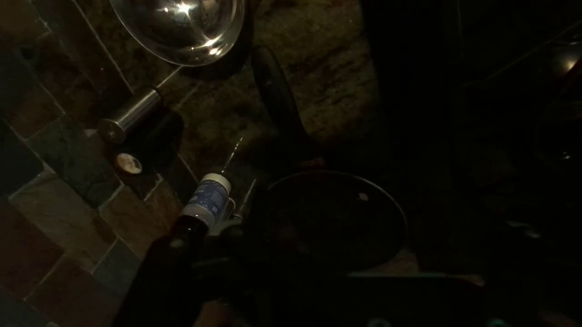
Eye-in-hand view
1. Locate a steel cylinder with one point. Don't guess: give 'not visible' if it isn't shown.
<136, 109>
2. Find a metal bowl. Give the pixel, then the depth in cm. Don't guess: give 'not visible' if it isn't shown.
<181, 27>, 31.1 centimetres
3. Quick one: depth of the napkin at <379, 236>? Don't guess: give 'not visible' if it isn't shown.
not visible
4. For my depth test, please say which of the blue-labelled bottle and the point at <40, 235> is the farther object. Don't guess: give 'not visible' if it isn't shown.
The blue-labelled bottle
